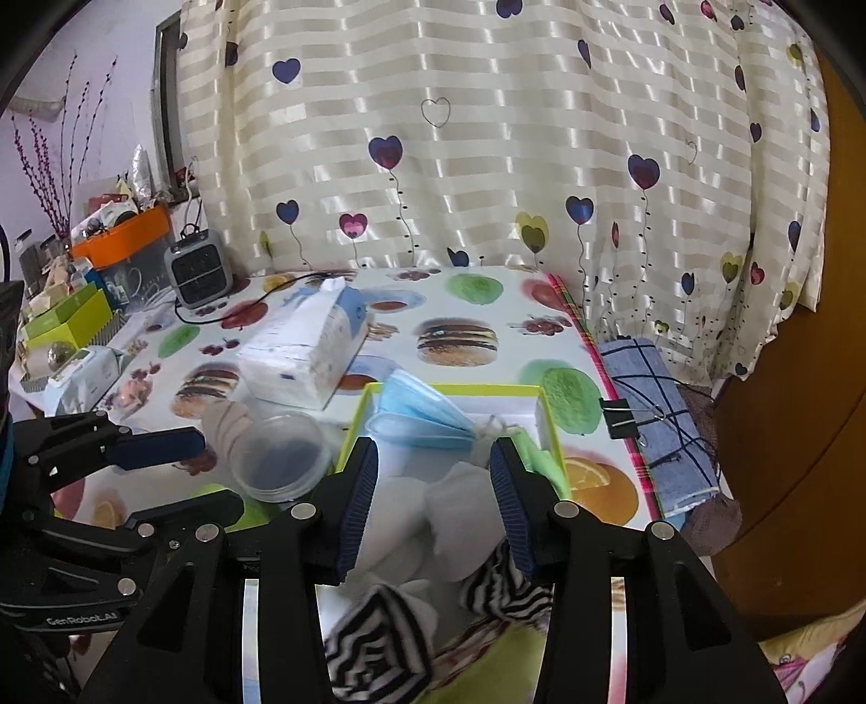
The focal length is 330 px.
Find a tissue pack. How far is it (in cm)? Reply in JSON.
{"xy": [296, 360], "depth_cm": 26.5}
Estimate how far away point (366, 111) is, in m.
0.42
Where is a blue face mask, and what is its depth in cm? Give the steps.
Position in the image: (413, 414)
Endpoints: (379, 399), (473, 442)
Span in the image = √((473 − 379)² + (442 − 399)²) = 103 px
True span ≈ 8.1 cm
Distance = focal length × true span ÷ span in the image = 330 × 8.1 ÷ 103 = 26.0 cm
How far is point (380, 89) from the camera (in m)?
0.39
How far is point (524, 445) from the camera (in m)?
0.20
